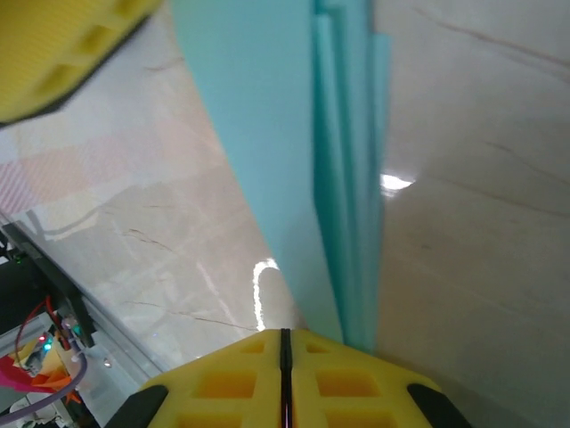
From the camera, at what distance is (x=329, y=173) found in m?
0.07

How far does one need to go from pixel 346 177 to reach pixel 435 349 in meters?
0.04

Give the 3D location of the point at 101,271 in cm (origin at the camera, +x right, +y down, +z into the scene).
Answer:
(-11.1, 3.5, 21.5)

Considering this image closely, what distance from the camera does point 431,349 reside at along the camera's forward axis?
0.220ft

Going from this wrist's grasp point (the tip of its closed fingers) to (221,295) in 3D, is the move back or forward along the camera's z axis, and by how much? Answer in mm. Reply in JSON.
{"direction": "forward", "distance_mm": 25}

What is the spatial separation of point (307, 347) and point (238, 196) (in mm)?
40

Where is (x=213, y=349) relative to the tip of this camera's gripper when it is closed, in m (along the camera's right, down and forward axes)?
(-0.029, 0.020, 0.049)

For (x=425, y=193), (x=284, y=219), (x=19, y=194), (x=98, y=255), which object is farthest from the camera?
(x=19, y=194)

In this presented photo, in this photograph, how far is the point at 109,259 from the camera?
190mm

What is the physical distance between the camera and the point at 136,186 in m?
0.13

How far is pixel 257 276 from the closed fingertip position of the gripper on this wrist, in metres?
0.02

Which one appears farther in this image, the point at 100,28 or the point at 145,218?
the point at 145,218

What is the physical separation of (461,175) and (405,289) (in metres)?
0.03

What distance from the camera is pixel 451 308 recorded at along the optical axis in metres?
0.06

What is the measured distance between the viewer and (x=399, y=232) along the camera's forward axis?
0.201 feet

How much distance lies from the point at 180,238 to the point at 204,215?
0.89 inches

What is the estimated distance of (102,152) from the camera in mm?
135

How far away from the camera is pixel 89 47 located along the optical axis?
0.233ft

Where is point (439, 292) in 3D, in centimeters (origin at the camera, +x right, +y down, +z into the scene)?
(2.8, 1.3, 6.1)

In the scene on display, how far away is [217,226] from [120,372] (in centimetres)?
28.1

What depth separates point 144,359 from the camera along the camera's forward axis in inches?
9.16

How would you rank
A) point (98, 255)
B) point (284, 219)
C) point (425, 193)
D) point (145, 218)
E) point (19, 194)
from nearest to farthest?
point (425, 193), point (284, 219), point (145, 218), point (98, 255), point (19, 194)

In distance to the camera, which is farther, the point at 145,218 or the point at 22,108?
the point at 145,218

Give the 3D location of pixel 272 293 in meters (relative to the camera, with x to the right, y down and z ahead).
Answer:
(-0.002, 0.022, 0.096)

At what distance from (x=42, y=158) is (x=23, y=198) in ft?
0.40

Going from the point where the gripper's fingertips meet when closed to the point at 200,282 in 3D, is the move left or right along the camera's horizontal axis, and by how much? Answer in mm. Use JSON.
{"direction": "left", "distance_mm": 30}

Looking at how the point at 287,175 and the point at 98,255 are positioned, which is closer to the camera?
the point at 287,175
